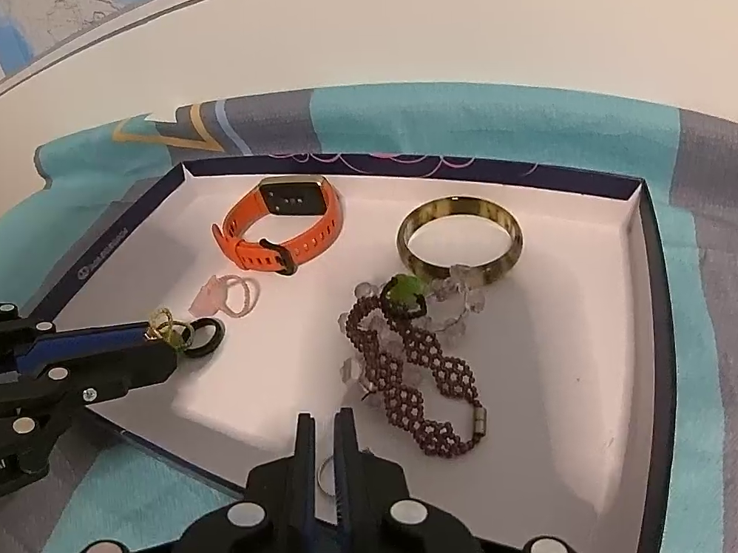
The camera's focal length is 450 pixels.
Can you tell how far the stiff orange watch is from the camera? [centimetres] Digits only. 26.0
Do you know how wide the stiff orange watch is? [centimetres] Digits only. 6.8
